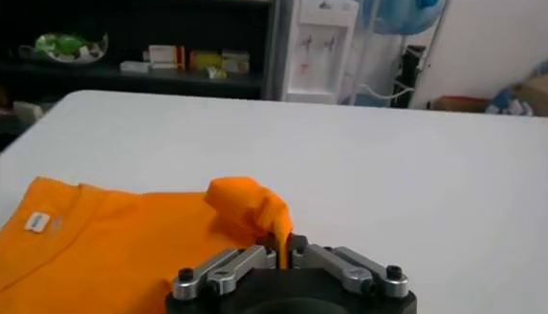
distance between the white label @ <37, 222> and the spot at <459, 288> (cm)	38.2
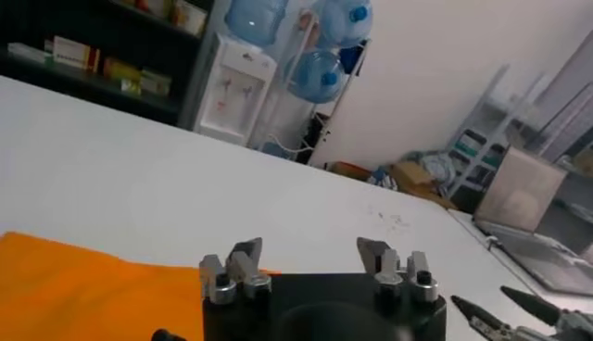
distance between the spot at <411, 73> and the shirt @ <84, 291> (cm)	232.6
